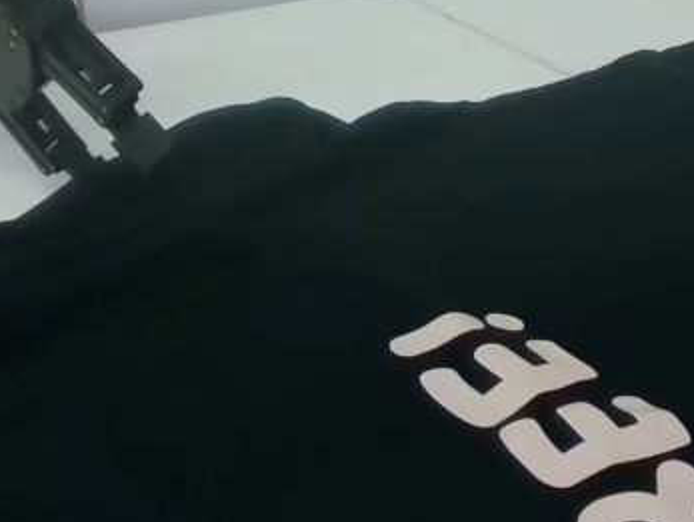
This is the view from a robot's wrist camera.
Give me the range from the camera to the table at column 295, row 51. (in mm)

709

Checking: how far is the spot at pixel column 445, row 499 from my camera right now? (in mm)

348

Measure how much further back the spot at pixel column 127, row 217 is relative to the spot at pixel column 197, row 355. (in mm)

80

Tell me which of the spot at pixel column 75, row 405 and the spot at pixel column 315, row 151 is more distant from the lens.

spot at pixel column 315, row 151

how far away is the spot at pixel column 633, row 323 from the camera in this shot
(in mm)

430

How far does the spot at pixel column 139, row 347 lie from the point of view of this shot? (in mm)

420

